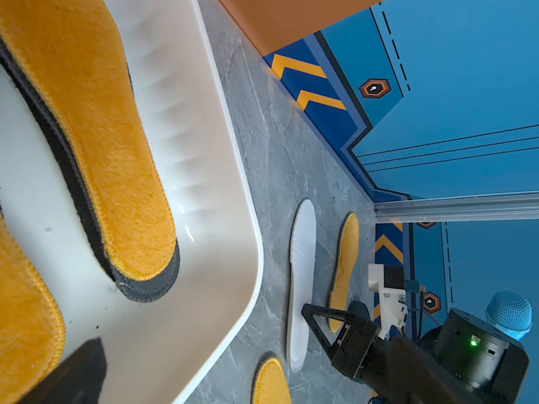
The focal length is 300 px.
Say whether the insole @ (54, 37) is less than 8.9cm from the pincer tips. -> no
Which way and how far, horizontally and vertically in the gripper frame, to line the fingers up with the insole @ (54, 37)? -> 11.6cm to the left and 8.4cm up
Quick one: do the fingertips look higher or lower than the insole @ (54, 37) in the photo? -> lower
